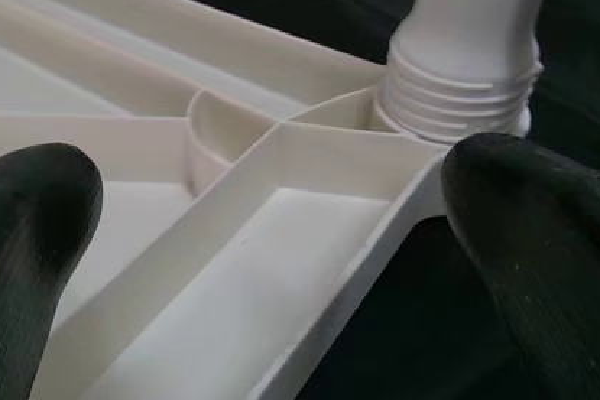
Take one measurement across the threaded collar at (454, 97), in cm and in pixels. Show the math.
Actual size ≈ 5.0 cm
Opposite edges: (379, 85), (526, 109)
Size in the image = √((526 − 379)² + (109 − 85)²) = 149 px
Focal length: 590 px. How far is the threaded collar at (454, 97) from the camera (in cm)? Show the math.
Distance = focal length × actual size ÷ size in the image = 590 × 5.0 ÷ 149 = 19.8 cm
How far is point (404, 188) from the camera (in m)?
0.200
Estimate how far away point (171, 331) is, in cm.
17.1
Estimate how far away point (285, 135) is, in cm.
20.5
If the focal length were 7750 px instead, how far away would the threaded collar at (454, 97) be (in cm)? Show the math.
Distance = focal length × actual size ÷ size in the image = 7750 × 5.0 ÷ 149 = 260.1 cm
